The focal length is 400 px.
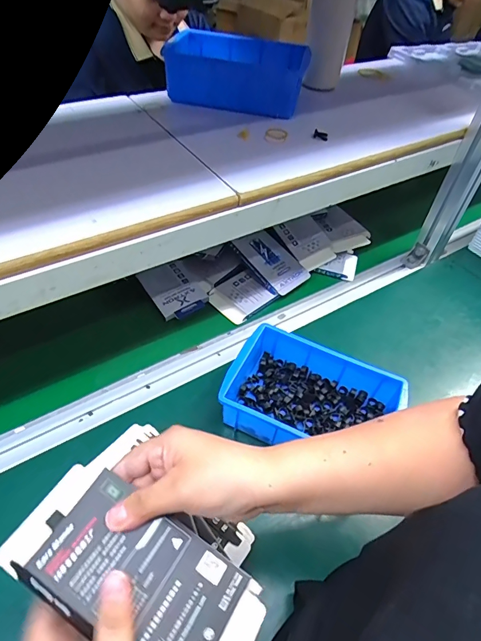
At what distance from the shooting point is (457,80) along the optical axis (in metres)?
0.72

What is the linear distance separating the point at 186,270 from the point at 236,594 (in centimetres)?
46.9

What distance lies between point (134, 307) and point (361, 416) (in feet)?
1.15

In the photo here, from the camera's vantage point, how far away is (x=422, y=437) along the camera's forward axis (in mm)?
288

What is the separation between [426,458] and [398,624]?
0.13 metres

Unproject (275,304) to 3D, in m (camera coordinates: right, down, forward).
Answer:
(0.056, -0.025, 0.632)

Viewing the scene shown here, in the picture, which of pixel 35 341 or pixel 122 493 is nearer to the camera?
pixel 122 493

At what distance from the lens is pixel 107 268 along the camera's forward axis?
38.6 centimetres

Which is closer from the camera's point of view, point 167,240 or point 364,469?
point 364,469

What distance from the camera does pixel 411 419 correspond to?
0.30 meters

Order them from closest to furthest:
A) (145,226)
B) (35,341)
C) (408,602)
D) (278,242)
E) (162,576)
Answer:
(408,602)
(162,576)
(145,226)
(35,341)
(278,242)

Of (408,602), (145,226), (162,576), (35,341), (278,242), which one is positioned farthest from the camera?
(278,242)

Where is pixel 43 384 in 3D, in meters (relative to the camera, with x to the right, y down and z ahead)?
(-0.251, 0.082, 0.509)

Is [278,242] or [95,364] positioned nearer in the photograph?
[95,364]

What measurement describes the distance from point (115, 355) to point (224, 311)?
17.4 centimetres

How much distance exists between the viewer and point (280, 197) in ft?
1.48

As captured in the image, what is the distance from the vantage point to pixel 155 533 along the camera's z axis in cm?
28.4

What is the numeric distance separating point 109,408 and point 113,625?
0.29m

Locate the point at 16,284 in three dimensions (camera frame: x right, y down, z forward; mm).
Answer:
(-199, -32, 354)

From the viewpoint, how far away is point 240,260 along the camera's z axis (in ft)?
2.15

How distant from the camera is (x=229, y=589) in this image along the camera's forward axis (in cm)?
27.3

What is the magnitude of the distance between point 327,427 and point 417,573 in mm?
304

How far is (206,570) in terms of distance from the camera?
276 millimetres
